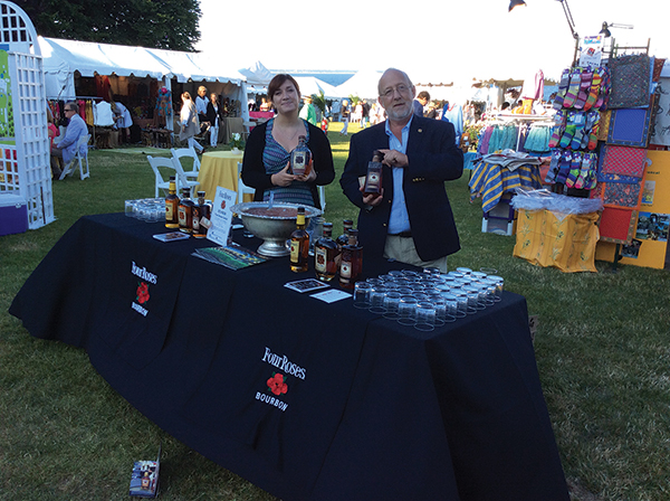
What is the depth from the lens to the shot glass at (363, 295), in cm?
199.2
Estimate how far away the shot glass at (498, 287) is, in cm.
213.7
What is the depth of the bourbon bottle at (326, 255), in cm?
219.5
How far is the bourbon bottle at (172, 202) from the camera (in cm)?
304.7
